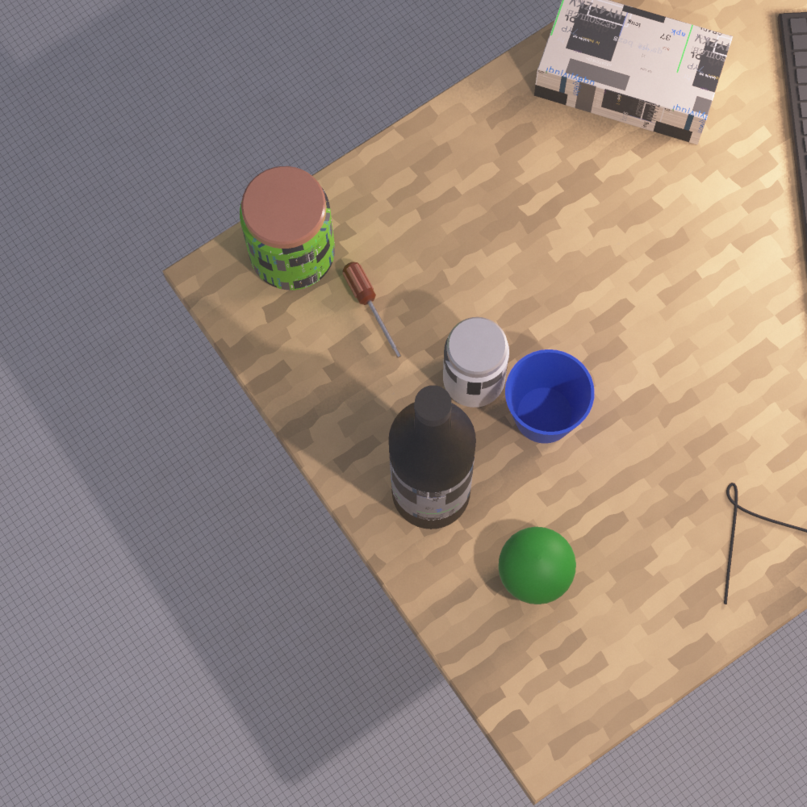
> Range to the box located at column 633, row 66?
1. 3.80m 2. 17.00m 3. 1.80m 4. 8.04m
3. 1.80m
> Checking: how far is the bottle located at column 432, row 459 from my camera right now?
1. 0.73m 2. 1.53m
2. 1.53m
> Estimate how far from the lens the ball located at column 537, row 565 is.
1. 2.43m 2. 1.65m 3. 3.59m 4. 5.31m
2. 1.65m
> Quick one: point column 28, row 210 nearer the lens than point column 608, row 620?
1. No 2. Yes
1. No
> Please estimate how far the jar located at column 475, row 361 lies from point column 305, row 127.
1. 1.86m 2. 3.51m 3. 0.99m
3. 0.99m
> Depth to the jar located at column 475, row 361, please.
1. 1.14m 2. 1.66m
2. 1.66m
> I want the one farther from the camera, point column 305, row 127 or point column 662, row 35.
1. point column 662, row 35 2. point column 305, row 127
2. point column 305, row 127
